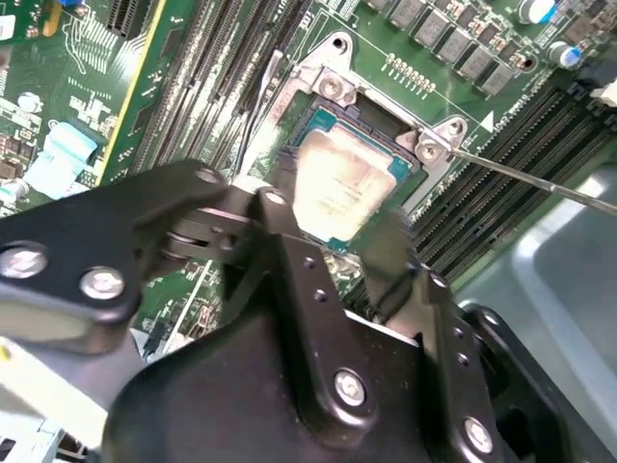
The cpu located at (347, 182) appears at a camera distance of 157 mm.
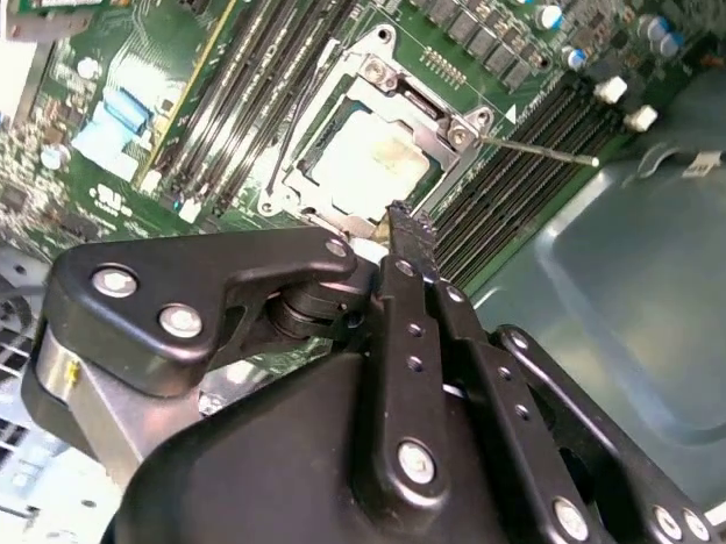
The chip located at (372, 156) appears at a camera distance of 206 mm.
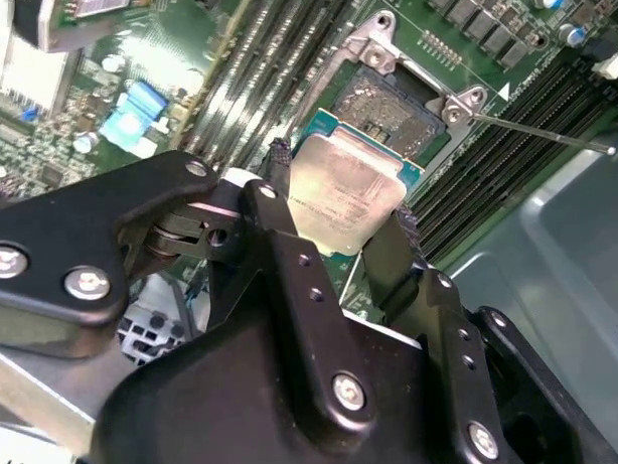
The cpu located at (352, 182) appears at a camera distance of 142 mm.
